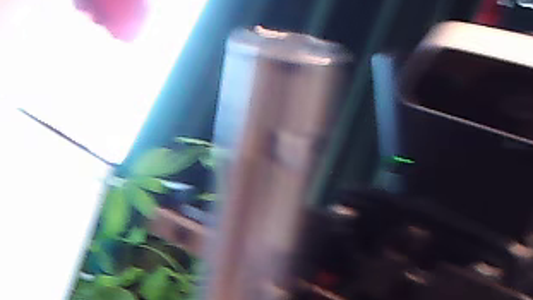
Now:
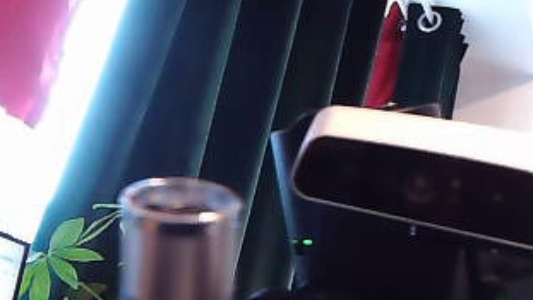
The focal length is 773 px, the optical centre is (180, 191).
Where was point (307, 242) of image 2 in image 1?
moved
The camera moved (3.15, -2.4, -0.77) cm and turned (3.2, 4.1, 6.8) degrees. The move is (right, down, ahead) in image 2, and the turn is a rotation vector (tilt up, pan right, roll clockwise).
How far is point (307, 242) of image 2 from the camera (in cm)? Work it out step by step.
In image 1: it moved, so can't triangulate
Depth by eye ≈ 26.0 cm
